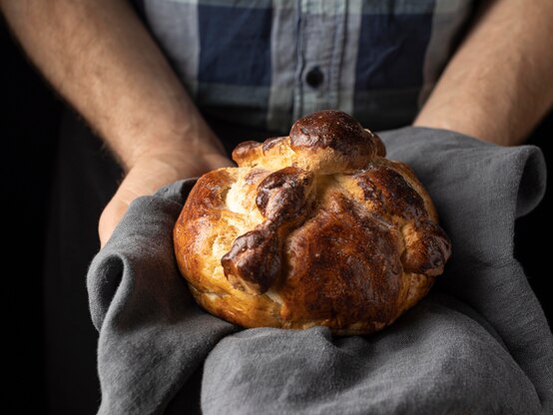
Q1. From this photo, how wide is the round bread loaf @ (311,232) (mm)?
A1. 170 mm

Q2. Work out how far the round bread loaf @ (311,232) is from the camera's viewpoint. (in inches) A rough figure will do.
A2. 27 in

